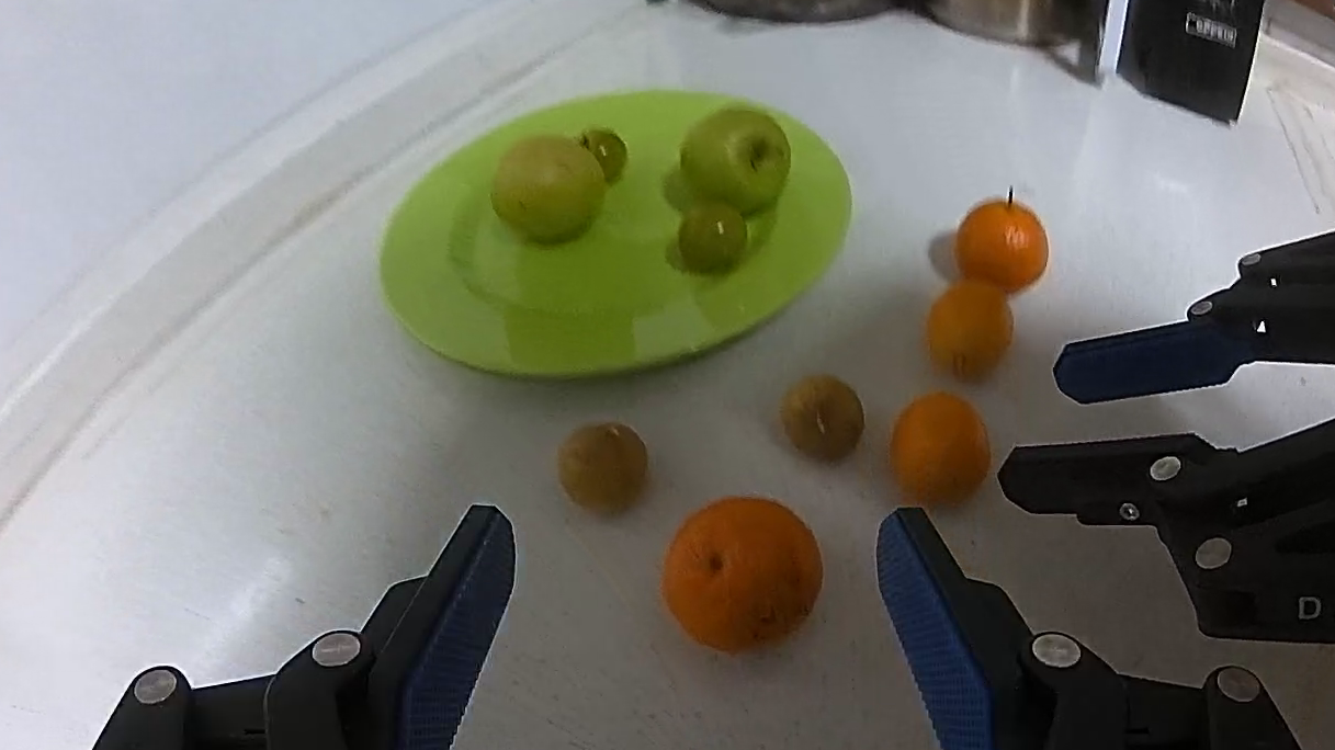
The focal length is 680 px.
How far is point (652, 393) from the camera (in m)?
0.248
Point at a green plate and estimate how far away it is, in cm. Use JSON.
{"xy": [608, 299], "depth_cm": 28.0}
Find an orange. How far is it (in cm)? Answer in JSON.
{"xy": [743, 571], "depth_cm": 16.0}
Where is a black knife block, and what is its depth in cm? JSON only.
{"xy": [1194, 47], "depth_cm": 36.3}
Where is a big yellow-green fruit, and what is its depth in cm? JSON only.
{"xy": [547, 191], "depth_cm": 28.2}
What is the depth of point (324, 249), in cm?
34.1
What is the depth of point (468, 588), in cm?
9.2
